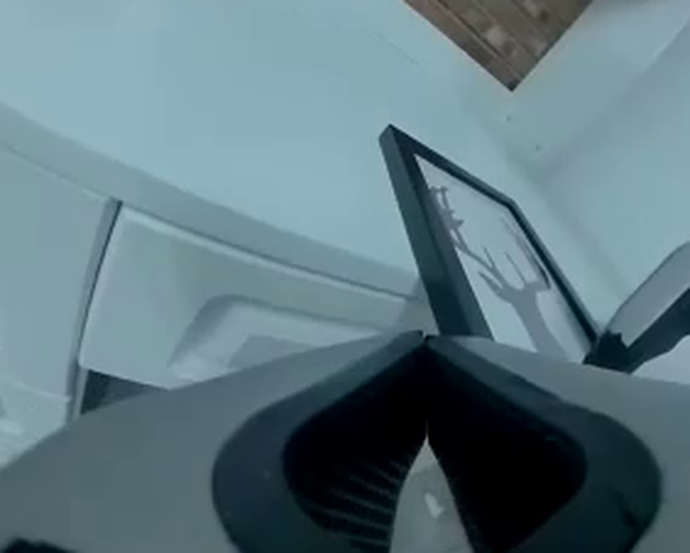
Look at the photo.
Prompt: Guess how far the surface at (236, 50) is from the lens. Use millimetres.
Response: 206 mm

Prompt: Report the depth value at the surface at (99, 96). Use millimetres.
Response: 120 mm

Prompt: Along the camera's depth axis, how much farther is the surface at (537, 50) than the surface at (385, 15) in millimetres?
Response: 164 mm

